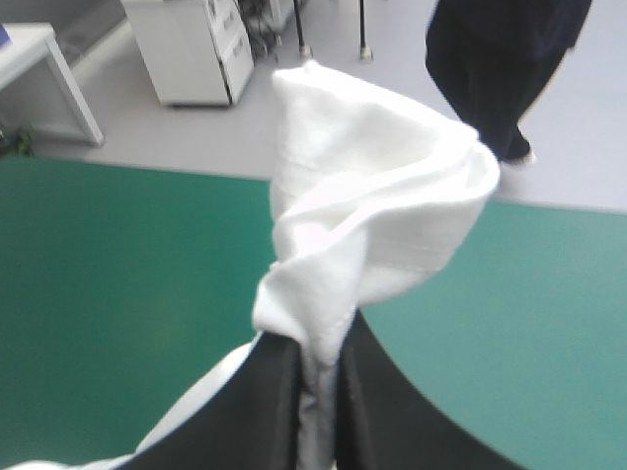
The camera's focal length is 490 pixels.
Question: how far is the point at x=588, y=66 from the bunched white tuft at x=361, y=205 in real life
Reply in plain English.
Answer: Just about 2.71 m.

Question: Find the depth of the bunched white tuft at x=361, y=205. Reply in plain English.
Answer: 0.10 m, roughly.

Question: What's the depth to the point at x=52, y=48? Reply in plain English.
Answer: The point at x=52, y=48 sits about 2.04 m away.

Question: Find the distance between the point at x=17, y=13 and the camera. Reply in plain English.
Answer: Maybe 2.67 m.

